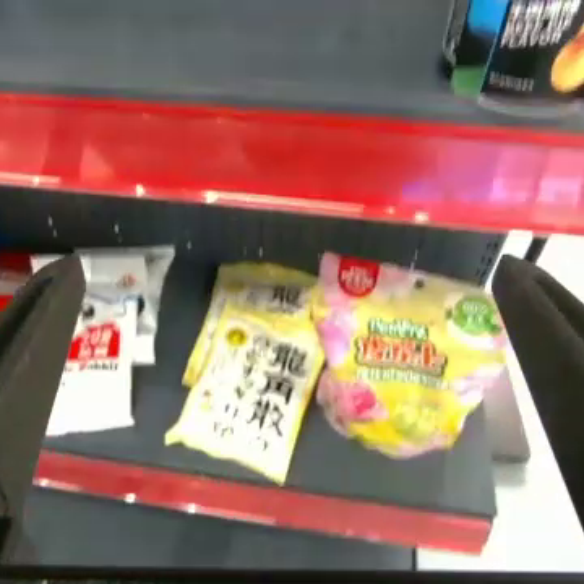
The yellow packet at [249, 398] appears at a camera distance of 583 mm.
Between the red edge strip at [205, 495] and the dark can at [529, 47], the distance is 506 mm.
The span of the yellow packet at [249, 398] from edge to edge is 122 mm.
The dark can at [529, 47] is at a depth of 187 mm.
